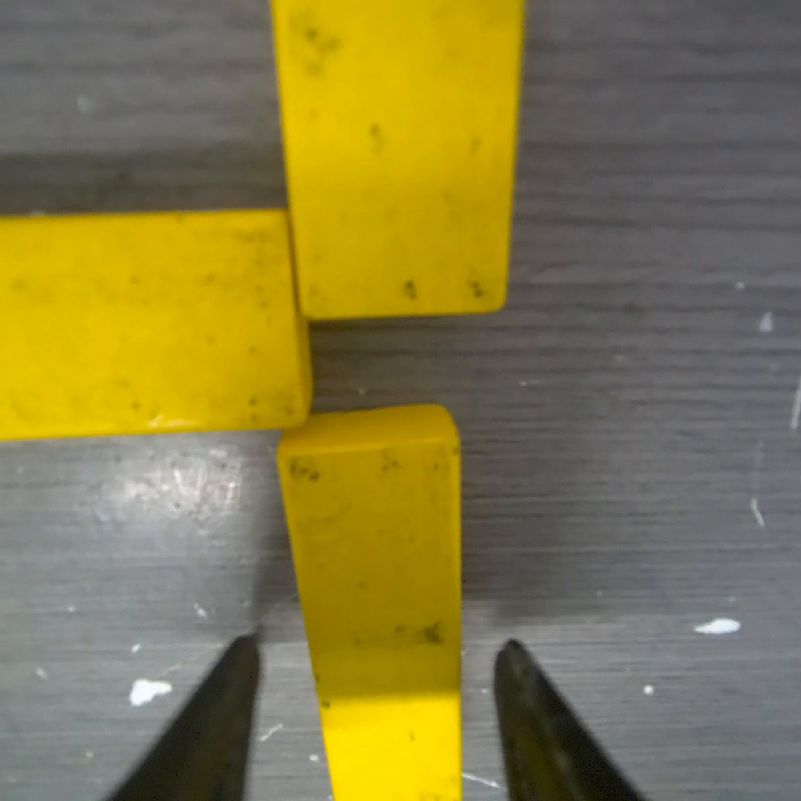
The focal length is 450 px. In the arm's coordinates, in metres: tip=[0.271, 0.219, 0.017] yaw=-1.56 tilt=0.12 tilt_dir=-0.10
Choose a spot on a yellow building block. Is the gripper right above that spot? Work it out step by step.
Yellow building block: at (367, 465)
Where the gripper would land: (400, 658)
Error right in the image ≈ -0.005 m
Error up in the image ≈ 0.048 m
Image right, in the arm's axes = (cos(yaw), sin(yaw)) = (cos(-1.56), sin(-1.56)) = (0.011, -1.000)
Image up, in the arm's axes = (-sin(yaw), cos(yaw)) = (1.000, 0.011)
Move = error right × image right + error up × image up = -0.005 × (0.011, -1.000) + 0.048 × (1.000, 0.011) = (0.048, 0.006) m
Goal = tip + move = (0.271, 0.219) + (0.048, 0.006) = (0.319, 0.225) m
Length of the move = √(0.048² + 0.006²) = 0.048 m
Lined up (within 0.02 m)? 0.048 ≥ 0.02, so no
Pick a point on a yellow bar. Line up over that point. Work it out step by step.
Yellow bar: at (95, 324)
Where the gripper would land: (400, 658)
Error right in the image ≈ -0.042 m
Error up in the image ≈ 0.068 m
Image right, in the arm's axes = (cos(yaw), sin(yaw)) = (cos(-1.56), sin(-1.56)) = (0.011, -1.000)
Image up, in the arm's axes = (-sin(yaw), cos(yaw)) = (1.000, 0.011)
Move = error right × image right + error up × image up = -0.042 × (0.011, -1.000) + 0.068 × (1.000, 0.011) = (0.068, 0.043) m
Goal = tip + move = (0.271, 0.219) + (0.068, 0.043) = (0.339, 0.262) m
Length of the move = √(0.068² + 0.043²) = 0.080 m
Lined up to begin with (within 0.02 m)? 0.080 ≥ 0.02, so no
